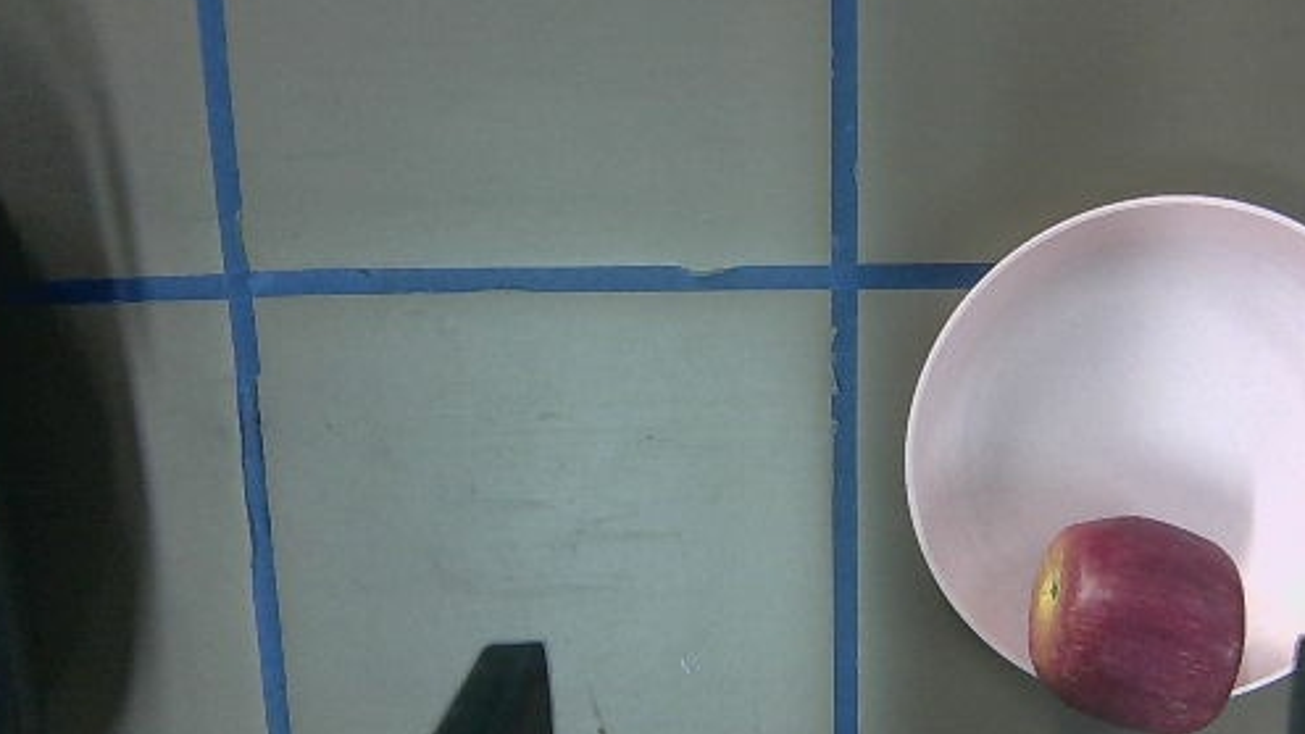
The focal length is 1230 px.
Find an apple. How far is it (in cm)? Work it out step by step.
Location: (1137, 603)
Endpoints: (1031, 601), (1243, 644)
Apparent size = √((1243 − 1031)² + (644 − 601)²) = 216 px
True size ≈ 7.7 cm
Depth = focal length × true size / apparent size = 1230 × 7.7 / 216 = 43.8 cm
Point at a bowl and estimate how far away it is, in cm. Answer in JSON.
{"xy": [1180, 359], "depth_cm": 47.7}
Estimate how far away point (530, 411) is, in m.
0.490
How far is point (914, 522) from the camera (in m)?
0.465
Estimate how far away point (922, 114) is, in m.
0.466
